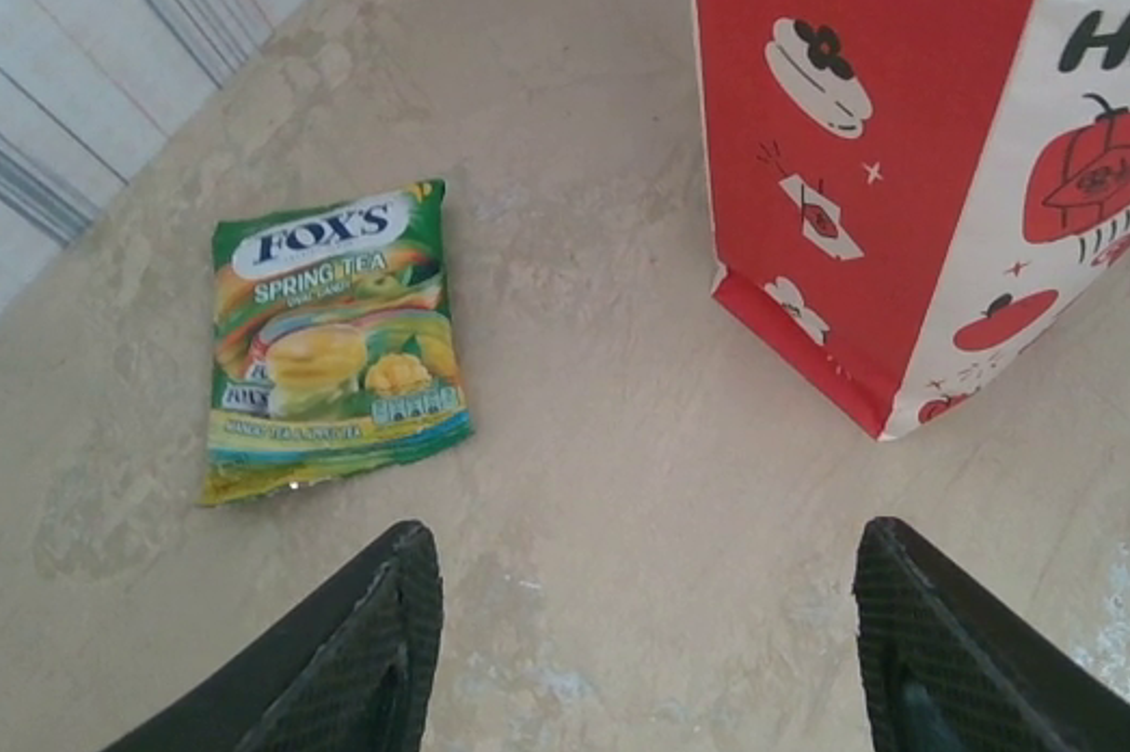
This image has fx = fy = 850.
Q: The packet at (335,370) width in inches?
A: about 4.9 in
Q: Is the packet at (335,370) nearer the camera than the bag at (951,124), or is it the reverse?
A: the bag
